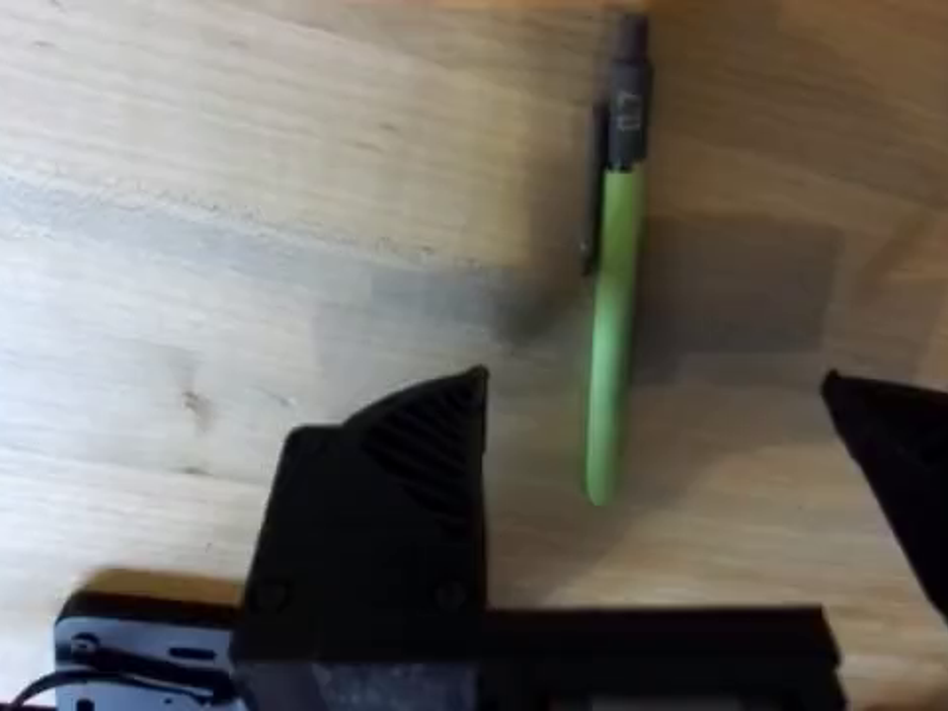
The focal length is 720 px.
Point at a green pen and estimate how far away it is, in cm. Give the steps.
Location: (623, 137)
Edge pixels: (587, 256), (636, 261)
Apparent size = √((636 − 587)² + (261 − 256)²) = 49 px
True size ≈ 1.3 cm
Depth = focal length × true size / apparent size = 720 × 1.3 / 49 = 19.1 cm
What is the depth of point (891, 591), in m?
0.287
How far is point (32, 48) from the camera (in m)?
0.167
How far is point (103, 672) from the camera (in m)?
0.258
